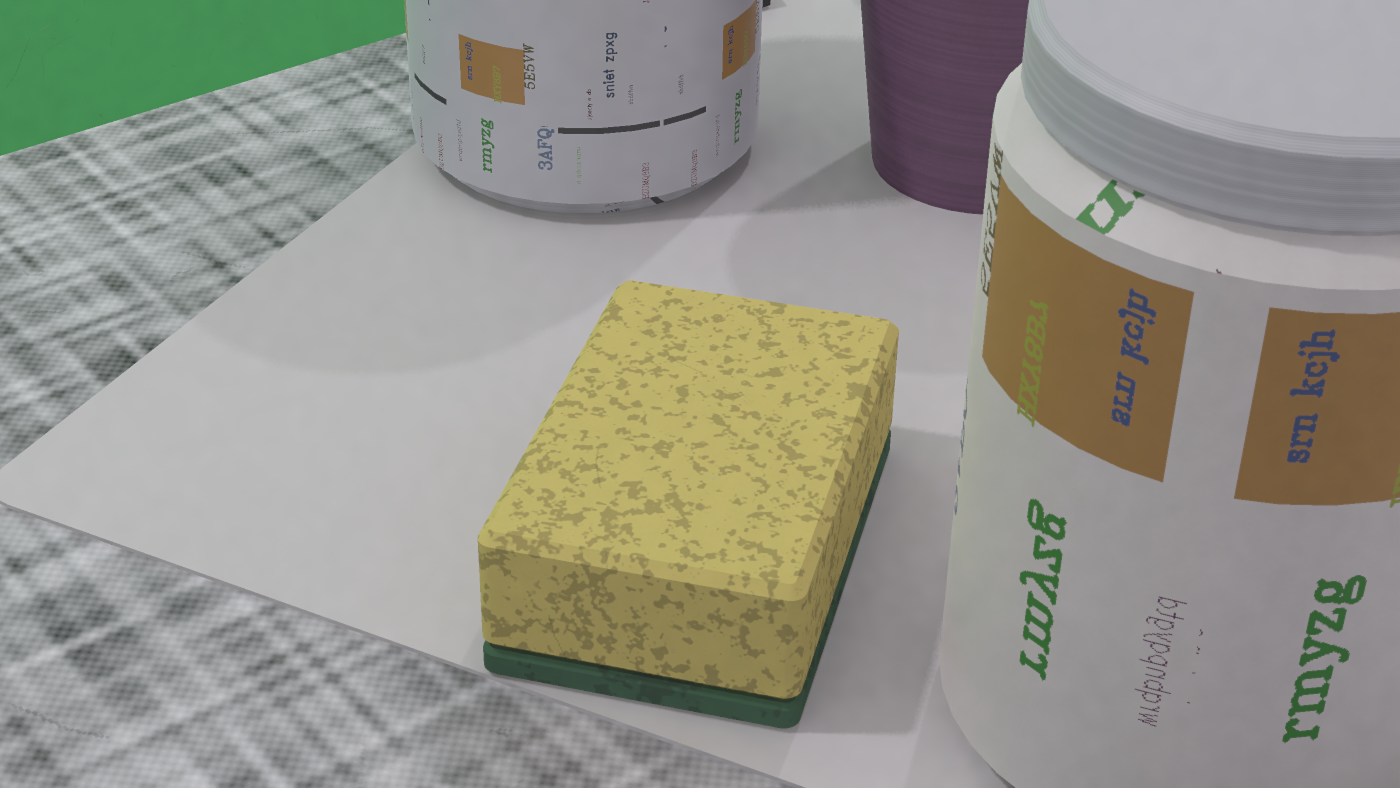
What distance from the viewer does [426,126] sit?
1.794 feet

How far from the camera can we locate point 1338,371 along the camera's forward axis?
0.310 meters

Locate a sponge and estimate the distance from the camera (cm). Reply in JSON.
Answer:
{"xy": [692, 504], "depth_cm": 39.6}

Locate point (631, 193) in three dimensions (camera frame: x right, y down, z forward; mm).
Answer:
(-16, -47, 535)

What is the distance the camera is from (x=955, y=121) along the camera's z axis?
529 mm

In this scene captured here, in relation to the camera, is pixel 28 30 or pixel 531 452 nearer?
pixel 531 452

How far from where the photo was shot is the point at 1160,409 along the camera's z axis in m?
0.321

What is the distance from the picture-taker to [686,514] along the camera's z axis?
0.394m

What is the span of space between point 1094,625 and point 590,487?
98 millimetres

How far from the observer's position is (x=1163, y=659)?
0.344 metres

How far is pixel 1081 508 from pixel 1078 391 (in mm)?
20

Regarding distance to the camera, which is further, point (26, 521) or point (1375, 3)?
point (26, 521)

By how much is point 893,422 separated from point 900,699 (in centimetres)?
8.6

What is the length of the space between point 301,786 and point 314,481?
85 millimetres

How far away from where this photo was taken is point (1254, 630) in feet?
1.104

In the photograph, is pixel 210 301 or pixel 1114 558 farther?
pixel 210 301

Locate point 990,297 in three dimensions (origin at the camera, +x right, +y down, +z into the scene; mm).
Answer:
(44, -15, 346)

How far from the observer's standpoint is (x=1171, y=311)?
312 millimetres
